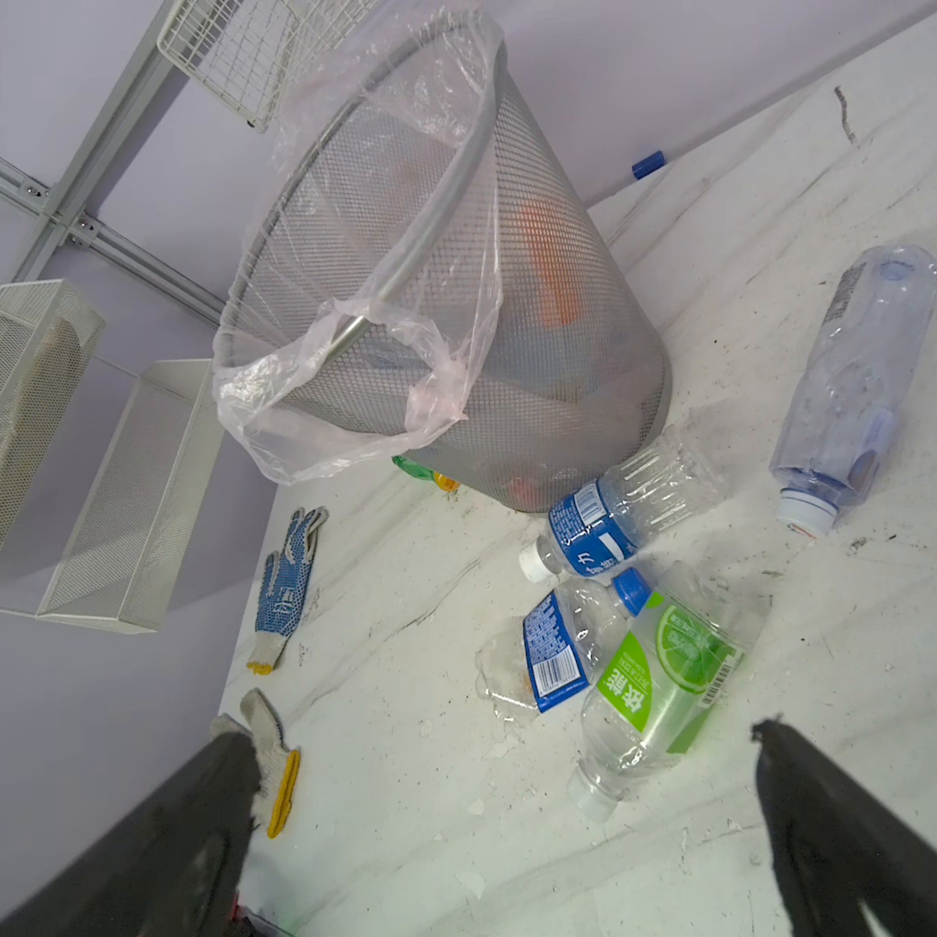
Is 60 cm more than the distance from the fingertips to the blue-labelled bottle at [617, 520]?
yes
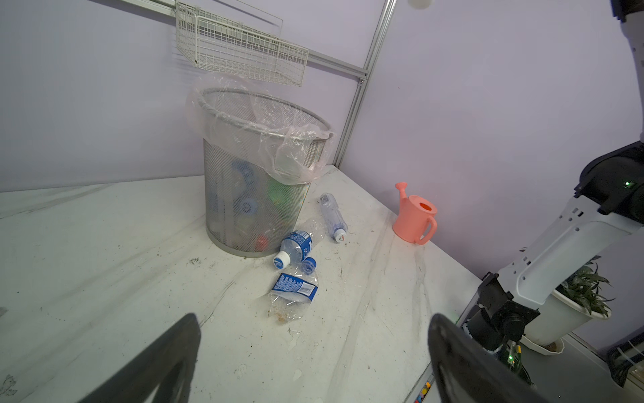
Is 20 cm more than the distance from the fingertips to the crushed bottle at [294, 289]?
no
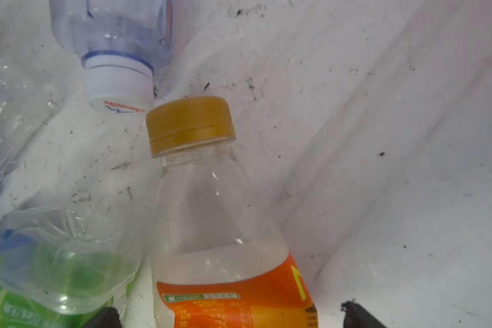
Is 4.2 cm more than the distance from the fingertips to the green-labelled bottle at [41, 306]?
no
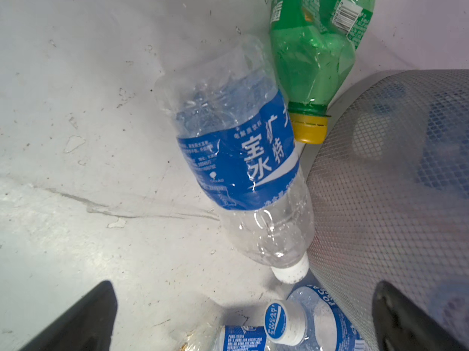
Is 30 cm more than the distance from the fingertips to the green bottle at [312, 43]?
yes
